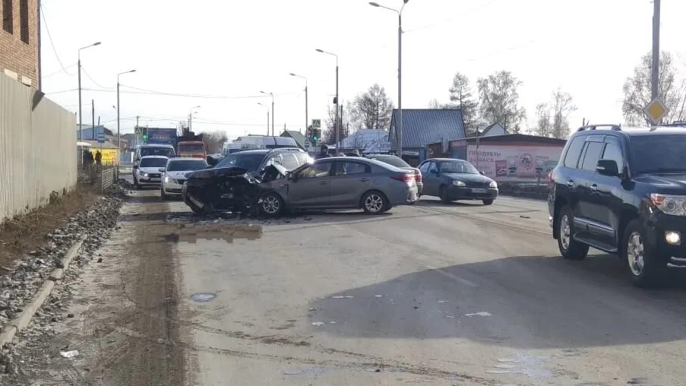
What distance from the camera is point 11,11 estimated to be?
22795 mm

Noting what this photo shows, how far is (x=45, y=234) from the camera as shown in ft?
44.2

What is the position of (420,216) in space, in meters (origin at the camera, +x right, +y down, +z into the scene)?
(1.86, 0.55, 19.22)

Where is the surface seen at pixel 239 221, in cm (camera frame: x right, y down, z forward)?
(-241, 66, 1873)

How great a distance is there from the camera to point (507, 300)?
8.66 m

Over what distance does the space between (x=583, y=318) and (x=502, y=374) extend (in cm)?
211

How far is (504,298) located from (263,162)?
1358 cm

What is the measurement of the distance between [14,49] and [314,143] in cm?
3441

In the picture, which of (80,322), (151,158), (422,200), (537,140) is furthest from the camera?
(537,140)

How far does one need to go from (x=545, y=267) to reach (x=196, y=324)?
17.1 feet

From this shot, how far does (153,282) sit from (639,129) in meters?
6.61

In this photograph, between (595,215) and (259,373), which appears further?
(595,215)

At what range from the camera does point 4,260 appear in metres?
10.4

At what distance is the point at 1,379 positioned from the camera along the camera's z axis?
6.00 meters

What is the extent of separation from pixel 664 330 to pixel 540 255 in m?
5.09

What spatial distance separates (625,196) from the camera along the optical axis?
31.1 feet

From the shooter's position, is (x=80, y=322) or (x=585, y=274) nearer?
(x=80, y=322)

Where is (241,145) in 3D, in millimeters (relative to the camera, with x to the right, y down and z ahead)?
(-5808, -2710, 45871)

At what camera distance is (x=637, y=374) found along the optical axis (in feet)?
19.2

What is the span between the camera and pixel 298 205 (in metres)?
19.5

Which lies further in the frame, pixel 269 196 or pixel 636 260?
pixel 269 196

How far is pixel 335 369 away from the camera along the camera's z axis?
6.20 meters

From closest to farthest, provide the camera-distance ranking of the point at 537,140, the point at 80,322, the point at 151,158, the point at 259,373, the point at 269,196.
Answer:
1. the point at 259,373
2. the point at 80,322
3. the point at 269,196
4. the point at 151,158
5. the point at 537,140
